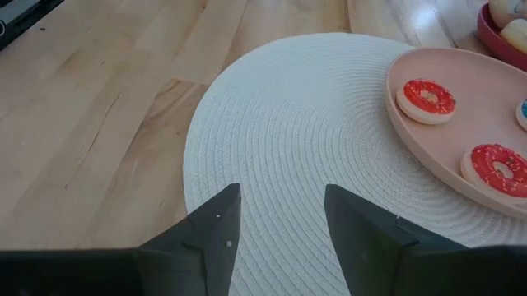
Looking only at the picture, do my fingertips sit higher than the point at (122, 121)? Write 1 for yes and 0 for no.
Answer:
0
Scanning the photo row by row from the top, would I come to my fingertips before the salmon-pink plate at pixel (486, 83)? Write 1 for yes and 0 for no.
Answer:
0
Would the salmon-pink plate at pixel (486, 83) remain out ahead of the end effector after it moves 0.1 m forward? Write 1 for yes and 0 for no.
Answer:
1
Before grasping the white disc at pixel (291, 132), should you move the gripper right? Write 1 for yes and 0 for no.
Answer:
1
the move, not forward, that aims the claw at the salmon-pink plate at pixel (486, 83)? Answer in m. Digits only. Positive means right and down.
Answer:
[+0.23, -0.02]
